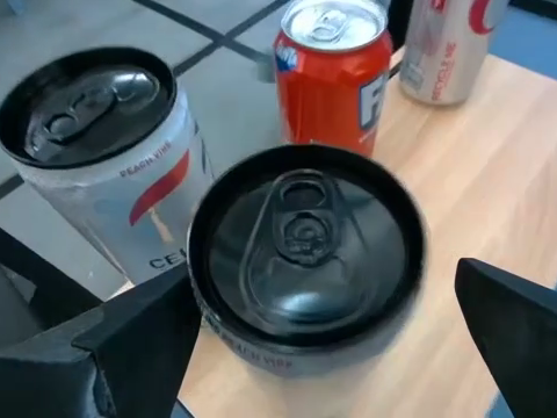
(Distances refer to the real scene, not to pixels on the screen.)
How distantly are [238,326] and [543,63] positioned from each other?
0.499 meters

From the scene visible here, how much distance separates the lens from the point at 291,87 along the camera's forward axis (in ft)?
0.687

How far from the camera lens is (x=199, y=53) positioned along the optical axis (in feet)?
6.251

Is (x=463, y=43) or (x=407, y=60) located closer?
(x=463, y=43)

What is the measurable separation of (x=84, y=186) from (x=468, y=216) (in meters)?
0.250

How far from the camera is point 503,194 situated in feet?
0.901

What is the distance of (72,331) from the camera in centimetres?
6.7

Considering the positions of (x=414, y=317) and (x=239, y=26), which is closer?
(x=414, y=317)

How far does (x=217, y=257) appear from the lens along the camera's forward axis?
0.286 feet

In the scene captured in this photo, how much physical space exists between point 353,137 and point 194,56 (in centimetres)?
187.3

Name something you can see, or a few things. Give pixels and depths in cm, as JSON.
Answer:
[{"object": "black-topped can", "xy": [305, 251], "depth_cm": 8.3}]

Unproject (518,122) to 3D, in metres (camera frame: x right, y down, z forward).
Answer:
(0.209, -0.075, 0.315)

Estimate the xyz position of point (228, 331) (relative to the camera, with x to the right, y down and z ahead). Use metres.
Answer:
(-0.010, 0.025, 0.077)

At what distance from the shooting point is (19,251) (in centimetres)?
15.3

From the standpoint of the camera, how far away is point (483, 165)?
0.292 m

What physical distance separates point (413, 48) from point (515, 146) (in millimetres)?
118

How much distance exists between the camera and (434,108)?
1.092 ft

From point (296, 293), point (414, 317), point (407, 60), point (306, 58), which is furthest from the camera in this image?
point (407, 60)
